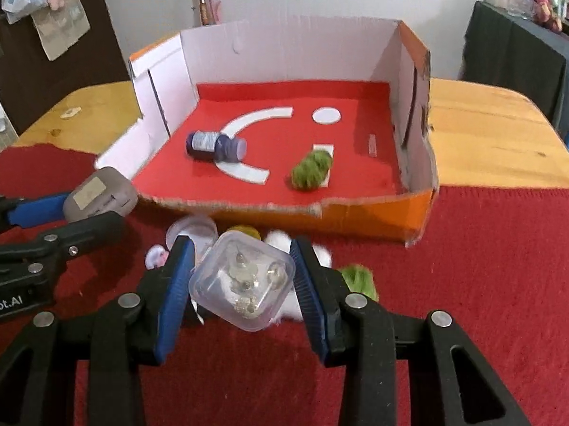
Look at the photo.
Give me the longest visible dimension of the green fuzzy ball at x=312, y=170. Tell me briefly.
close to 1.6in
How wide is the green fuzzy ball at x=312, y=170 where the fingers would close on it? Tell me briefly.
The green fuzzy ball at x=312, y=170: about 1.0in.
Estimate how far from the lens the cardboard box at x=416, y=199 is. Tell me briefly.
6.0in or so.
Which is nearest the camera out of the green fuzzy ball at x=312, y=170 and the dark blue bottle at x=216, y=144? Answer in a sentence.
The green fuzzy ball sits closer.
